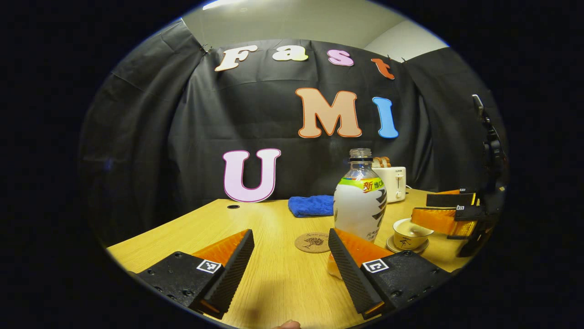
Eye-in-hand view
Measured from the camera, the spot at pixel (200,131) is 26 inches away.
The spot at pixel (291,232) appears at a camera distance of 13 inches.
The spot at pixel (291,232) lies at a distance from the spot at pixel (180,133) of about 33 inches.
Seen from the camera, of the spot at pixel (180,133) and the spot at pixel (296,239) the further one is the spot at pixel (180,133).
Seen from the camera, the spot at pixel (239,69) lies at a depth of 26 inches.
